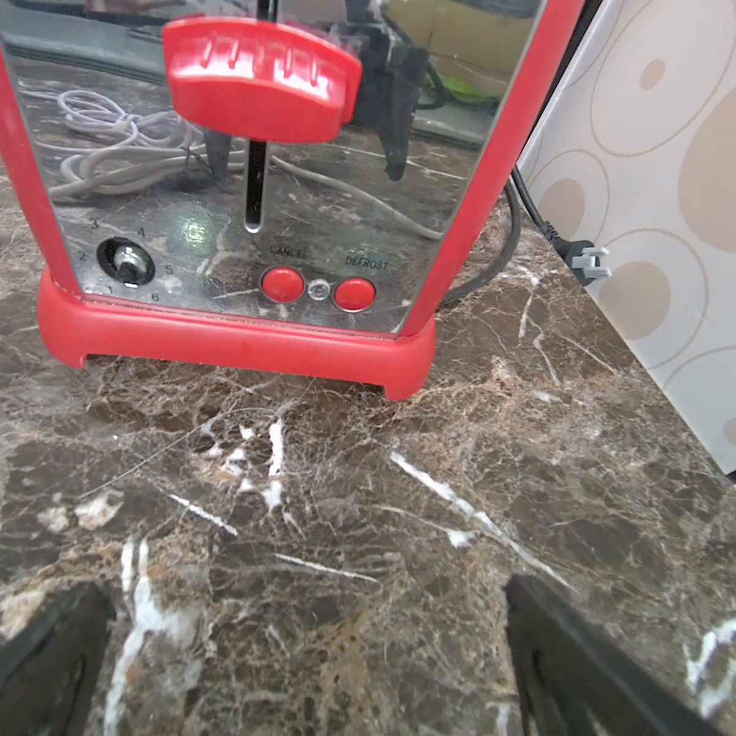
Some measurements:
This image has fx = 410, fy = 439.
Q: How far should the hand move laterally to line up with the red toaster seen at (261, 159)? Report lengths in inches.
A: left 0.6 inches
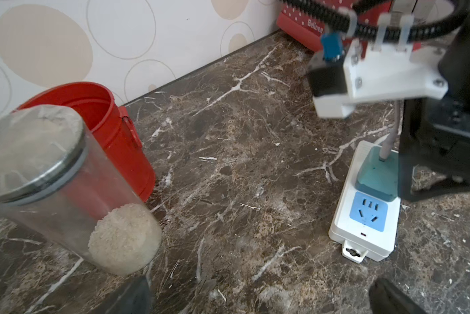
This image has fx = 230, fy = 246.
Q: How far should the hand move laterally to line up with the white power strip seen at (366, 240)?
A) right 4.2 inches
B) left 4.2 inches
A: A
